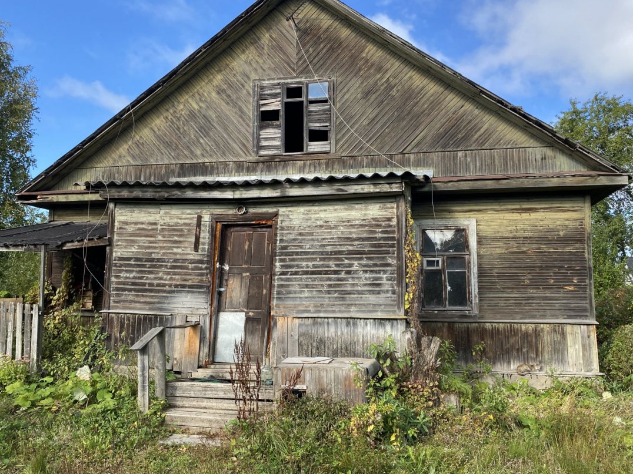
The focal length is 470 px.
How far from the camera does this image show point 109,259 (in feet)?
26.6

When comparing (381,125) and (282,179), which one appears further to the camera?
(381,125)

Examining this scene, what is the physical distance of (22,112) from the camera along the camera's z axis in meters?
19.9

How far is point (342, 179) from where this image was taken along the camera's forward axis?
708 centimetres

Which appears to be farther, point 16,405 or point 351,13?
point 351,13

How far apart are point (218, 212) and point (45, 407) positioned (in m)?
3.73

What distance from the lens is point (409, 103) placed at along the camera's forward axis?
29.6ft

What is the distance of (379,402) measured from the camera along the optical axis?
5180 millimetres

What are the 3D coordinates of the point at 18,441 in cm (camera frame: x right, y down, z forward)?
(-339, 233, 543)

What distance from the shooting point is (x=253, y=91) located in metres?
9.67

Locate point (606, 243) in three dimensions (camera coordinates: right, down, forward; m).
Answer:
(12.61, 0.27, 20.36)

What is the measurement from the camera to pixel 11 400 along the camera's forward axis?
21.8ft

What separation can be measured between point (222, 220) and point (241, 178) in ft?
6.01

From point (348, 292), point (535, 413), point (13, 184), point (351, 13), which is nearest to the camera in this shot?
point (535, 413)

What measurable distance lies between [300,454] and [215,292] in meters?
3.82

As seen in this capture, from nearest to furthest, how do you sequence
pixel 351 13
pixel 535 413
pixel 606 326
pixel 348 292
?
1. pixel 535 413
2. pixel 348 292
3. pixel 351 13
4. pixel 606 326

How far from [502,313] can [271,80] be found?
6.35m

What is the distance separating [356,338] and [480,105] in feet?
16.2

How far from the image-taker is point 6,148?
64.8ft

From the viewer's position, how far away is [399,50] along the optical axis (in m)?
9.05

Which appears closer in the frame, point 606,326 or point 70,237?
point 70,237

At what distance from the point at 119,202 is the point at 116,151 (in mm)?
2556

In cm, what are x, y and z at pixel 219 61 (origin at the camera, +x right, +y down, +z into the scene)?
(-207, -372, 992)
